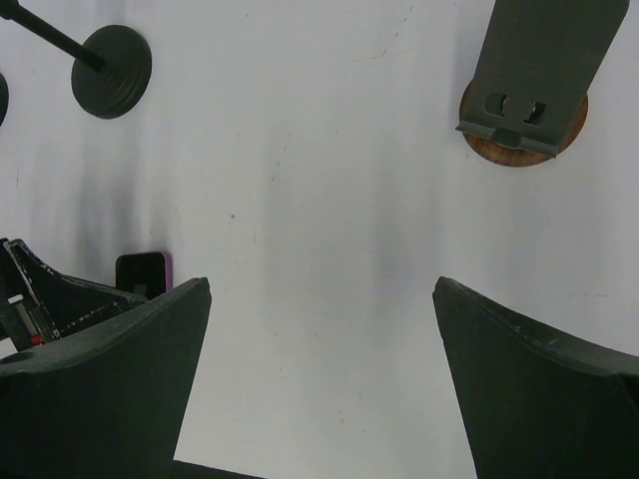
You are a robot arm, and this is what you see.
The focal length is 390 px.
From the camera's view, the hand is located, with respect to the round stand at (110, 92), on the right.
The sideways direction that takes the gripper toward the phone at (145, 273) is left.
The answer for where the round stand at (110, 92) is vertically in the image relative to the phone at (145, 273) is up.
